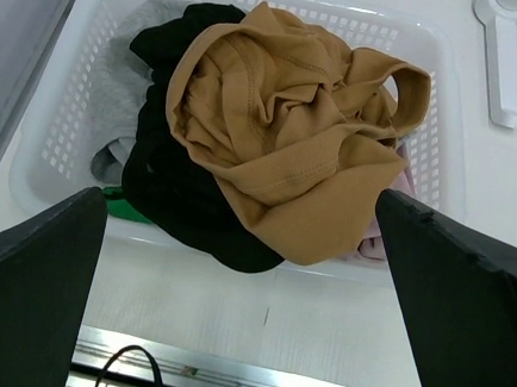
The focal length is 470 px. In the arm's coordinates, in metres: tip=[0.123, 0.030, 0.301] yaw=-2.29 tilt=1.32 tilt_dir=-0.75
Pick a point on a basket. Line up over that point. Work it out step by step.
Basket: pixel (441, 86)
Going straight down, the gripper lands at: (208, 303)
Offset right in the image ≈ 0.198 m
Offset up in the image ≈ 0.180 m
Image right, in the arm's axes = (cos(yaw), sin(yaw)) = (cos(-2.29), sin(-2.29)) = (-0.659, -0.752)
Image up, in the arm's axes = (-sin(yaw), cos(yaw)) = (0.752, -0.659)
Move = offset right × image right + offset up × image up = 0.198 × (-0.659, -0.752) + 0.180 × (0.752, -0.659) = (0.005, -0.268) m
Target = tip + move = (0.123, 0.030) + (0.005, -0.268) = (0.128, -0.238) m
Length of the move = √(0.005² + (-0.268)²) = 0.268 m
Lined up already (within 0.02 m)? 0.268 ≥ 0.02, so no
